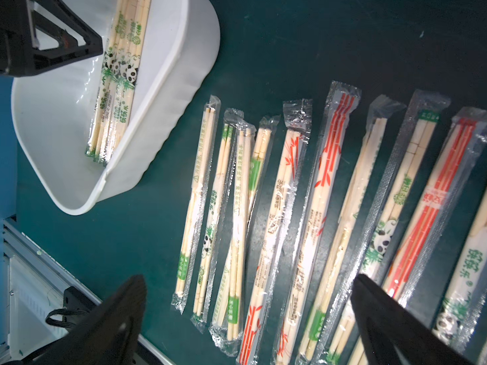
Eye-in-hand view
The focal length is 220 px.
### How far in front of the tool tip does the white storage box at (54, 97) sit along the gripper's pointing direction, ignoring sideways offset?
20.2 cm

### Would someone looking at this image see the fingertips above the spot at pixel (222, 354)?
yes

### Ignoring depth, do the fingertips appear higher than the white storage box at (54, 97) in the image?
no

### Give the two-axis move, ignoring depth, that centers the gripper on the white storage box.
22.2 cm left / 3.8 cm up

